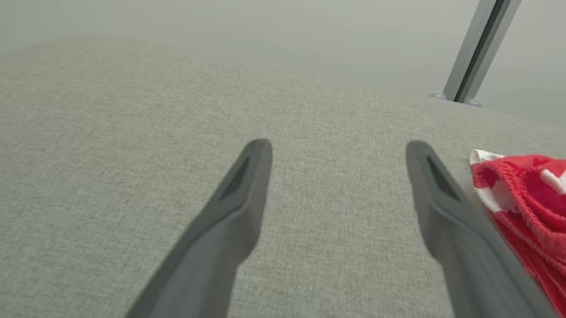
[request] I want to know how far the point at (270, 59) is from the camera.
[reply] Roughly 0.720 metres.
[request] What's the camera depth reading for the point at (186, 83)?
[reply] 0.365 metres or so.
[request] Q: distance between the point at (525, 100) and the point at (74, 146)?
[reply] About 0.756 metres apart.
